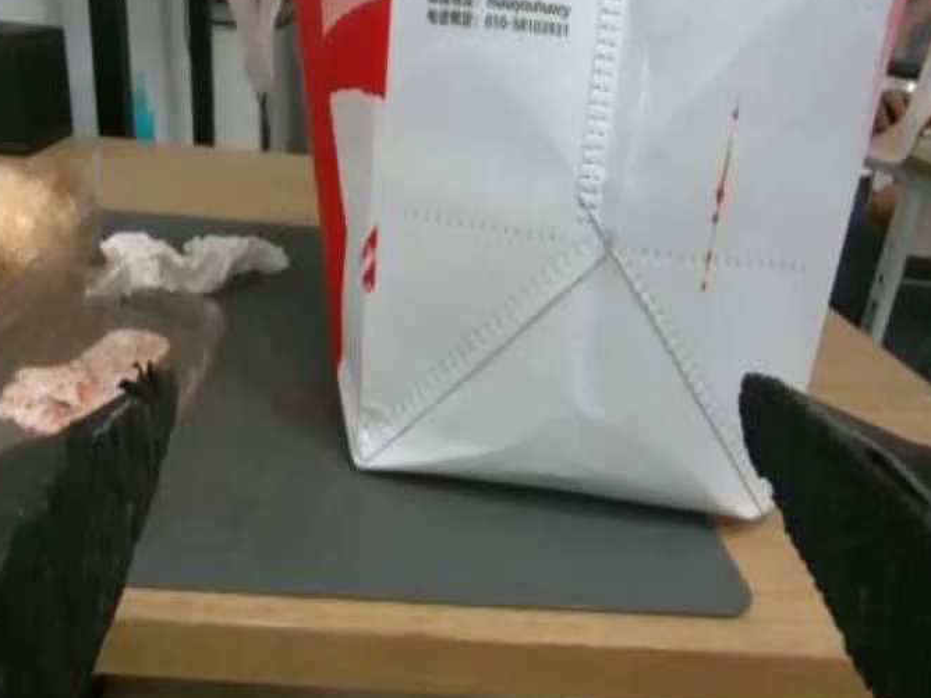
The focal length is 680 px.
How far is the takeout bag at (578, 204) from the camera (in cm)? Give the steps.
Actual span ≈ 22.7 cm
Edges: (321, 204), (850, 204)
Apparent span = 850 - 321 = 529 px
Depth = focal length · actual span / apparent span = 680 · 22.7 / 529 = 29.2 cm
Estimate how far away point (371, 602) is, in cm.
26.5
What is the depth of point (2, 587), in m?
0.075
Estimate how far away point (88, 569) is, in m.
0.093
